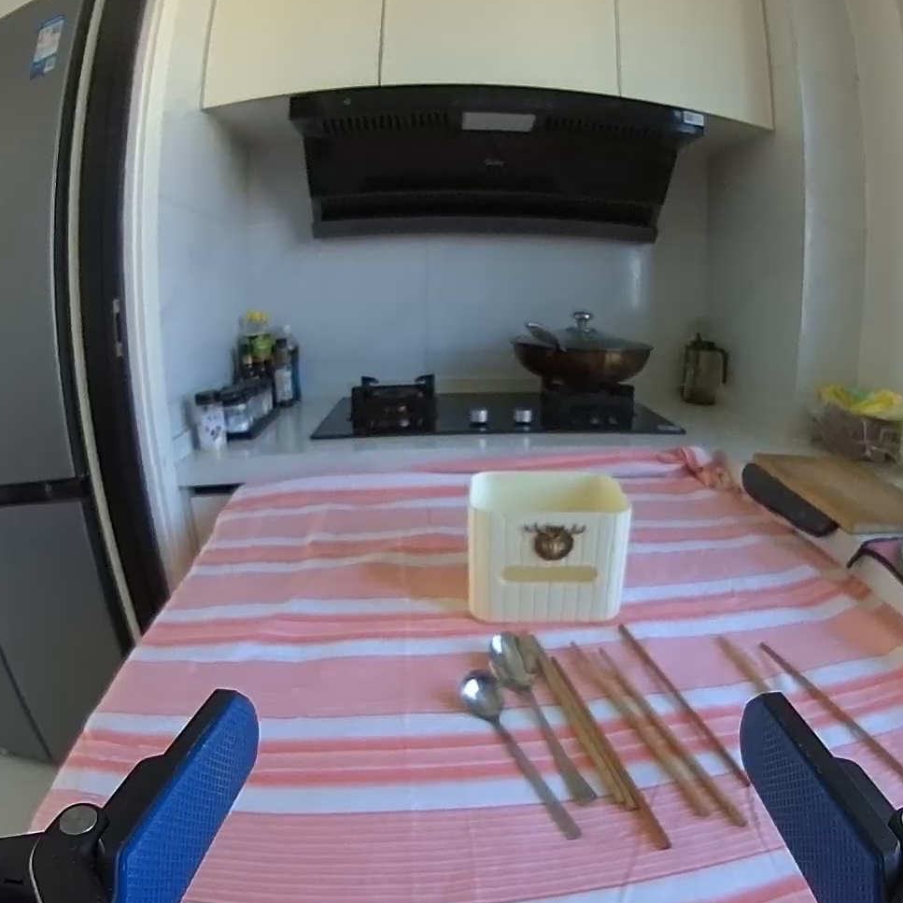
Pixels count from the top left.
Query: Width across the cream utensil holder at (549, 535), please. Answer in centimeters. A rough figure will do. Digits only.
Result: 16
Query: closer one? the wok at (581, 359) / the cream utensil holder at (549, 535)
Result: cream utensil holder
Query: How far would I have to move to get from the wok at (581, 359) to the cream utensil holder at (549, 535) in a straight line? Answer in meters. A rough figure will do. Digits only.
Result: 0.70
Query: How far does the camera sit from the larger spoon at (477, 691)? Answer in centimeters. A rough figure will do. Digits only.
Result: 46
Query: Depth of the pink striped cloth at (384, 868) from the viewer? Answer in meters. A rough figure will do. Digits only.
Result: 0.32
